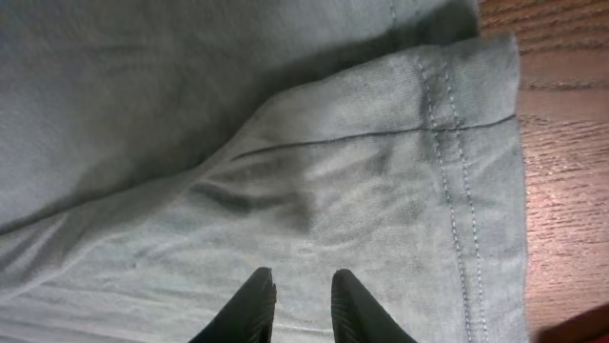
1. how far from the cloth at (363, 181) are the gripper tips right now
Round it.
The gap from the gripper tips to the cloth is around 4 cm.
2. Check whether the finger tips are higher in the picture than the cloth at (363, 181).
No.
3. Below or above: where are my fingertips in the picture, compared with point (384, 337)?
The fingertips appear above point (384, 337) in the picture.
